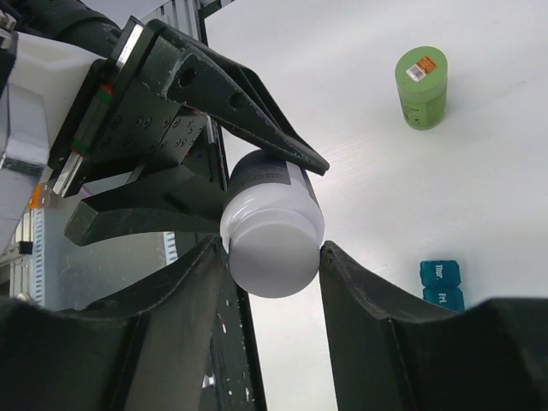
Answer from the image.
Question: Determine whether pixel (385, 295) is located at a distance greater than 8 inches from the camera. Answer yes or no.
Answer: no

Question: Determine whether pixel (524, 19) is located at a distance greater than 10 inches from the camera. Answer yes or no.
Answer: yes

Question: Determine whether pixel (17, 190) is located at a distance greater than 1 inch from the camera. Answer yes or no.
Answer: yes

Question: Determine whether pixel (48, 44) is located at a distance greater than 6.7 inches from the camera. Answer yes or no.
Answer: no

Question: Determine whether pixel (186, 259) is located at a distance greater than 10 inches from the camera. Answer yes or no.
Answer: no

Question: Determine whether pixel (145, 300) is located at a distance greater than 2 inches from the camera. Answer yes or no.
Answer: yes

Question: What's the distance to pixel (278, 285) from the camera position? (in inches)
Answer: around 5.7 inches

